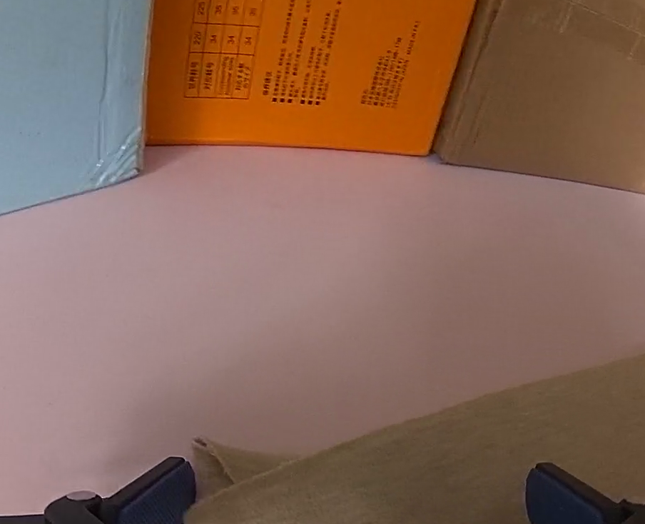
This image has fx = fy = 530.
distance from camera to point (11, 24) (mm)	193
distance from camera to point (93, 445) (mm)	153
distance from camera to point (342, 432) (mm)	174
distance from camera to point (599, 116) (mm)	371
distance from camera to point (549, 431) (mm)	174
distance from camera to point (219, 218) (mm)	268
